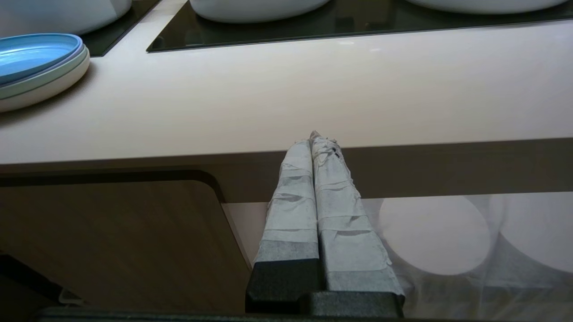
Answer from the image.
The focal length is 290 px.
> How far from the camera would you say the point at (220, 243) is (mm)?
422 mm.
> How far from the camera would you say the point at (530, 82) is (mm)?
353 mm.
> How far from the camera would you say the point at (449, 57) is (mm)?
412 mm.
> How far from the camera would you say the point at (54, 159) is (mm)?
302 mm.
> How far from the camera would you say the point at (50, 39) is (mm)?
478 mm.
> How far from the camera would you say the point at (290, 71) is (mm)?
409 mm.
